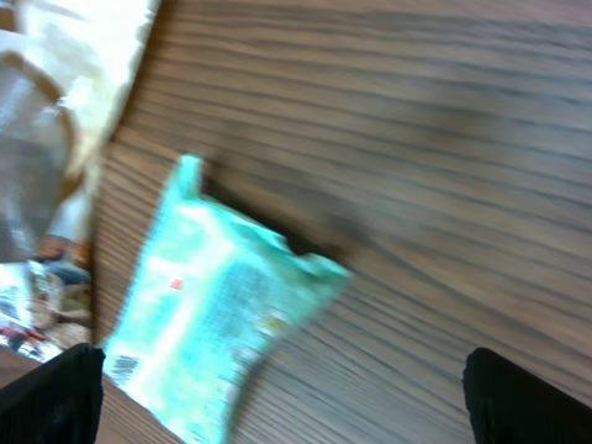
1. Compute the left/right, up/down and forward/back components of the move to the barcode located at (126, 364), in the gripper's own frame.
left: 7.6 cm, down: 6.4 cm, forward: 6.5 cm
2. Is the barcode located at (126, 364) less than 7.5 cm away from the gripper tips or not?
no
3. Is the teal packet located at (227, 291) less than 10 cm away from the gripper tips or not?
yes
